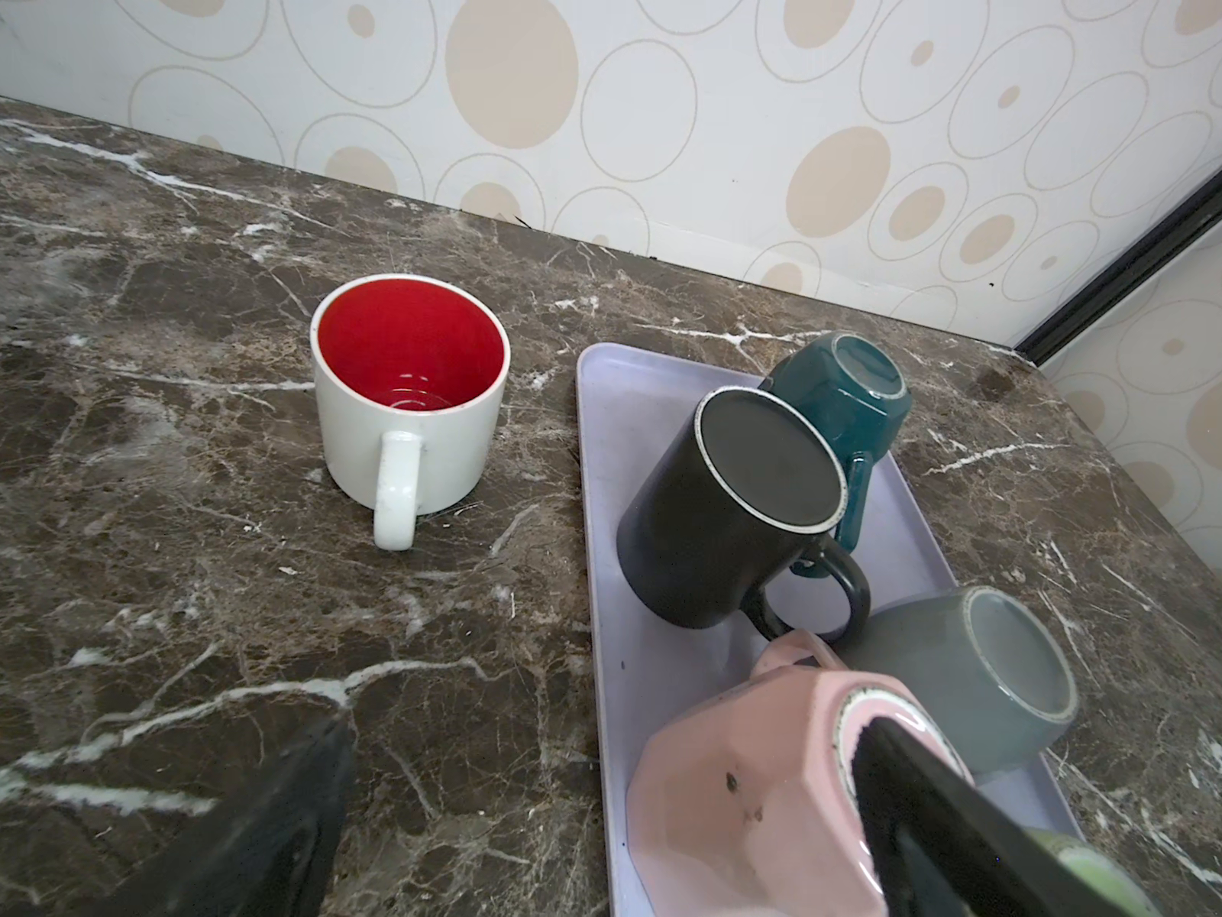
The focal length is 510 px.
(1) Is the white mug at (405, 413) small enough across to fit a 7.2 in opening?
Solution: Yes.
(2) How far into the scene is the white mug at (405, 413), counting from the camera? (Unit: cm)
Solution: 20.5 cm.
